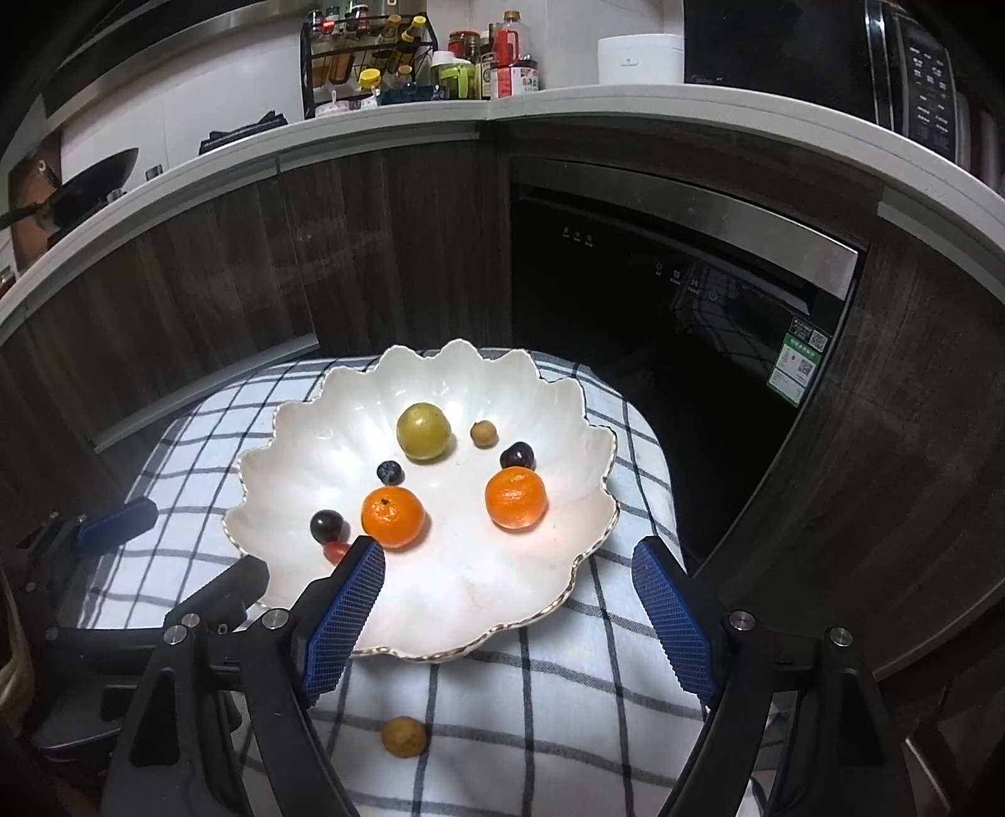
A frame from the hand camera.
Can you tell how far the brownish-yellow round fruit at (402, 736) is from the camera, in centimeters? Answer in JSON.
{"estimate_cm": 16.3}
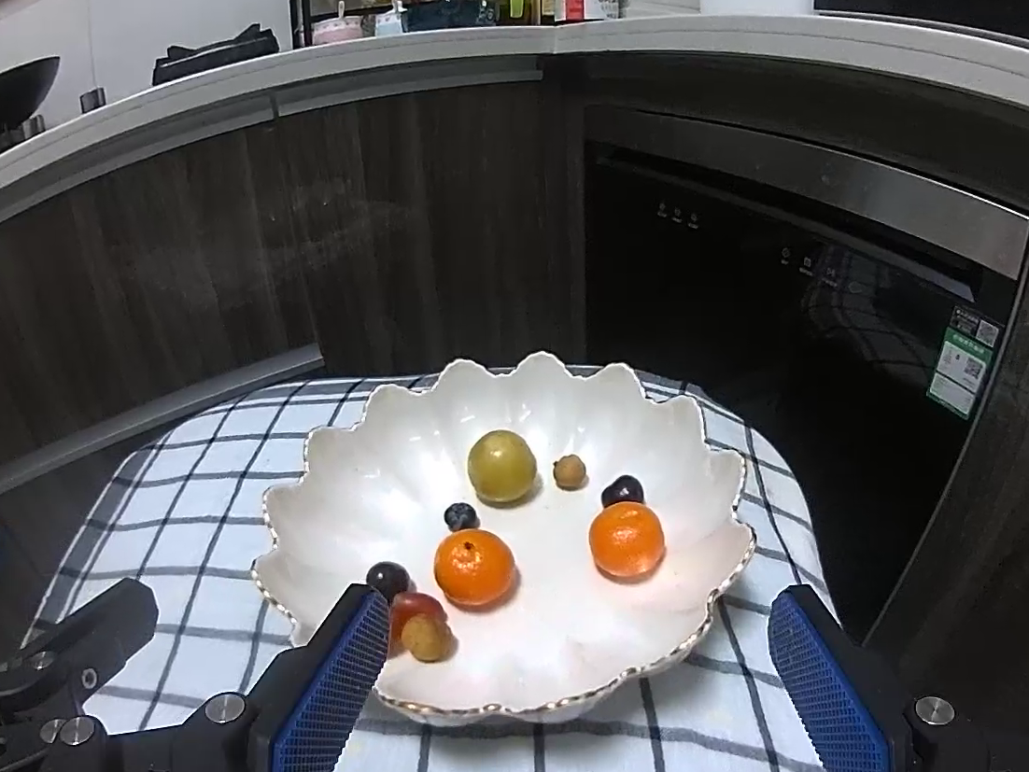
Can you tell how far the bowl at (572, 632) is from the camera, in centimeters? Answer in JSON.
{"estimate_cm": 31.2}
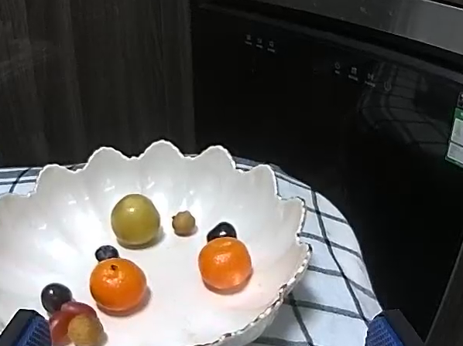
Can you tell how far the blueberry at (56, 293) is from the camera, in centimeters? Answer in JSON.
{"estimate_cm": 37.6}
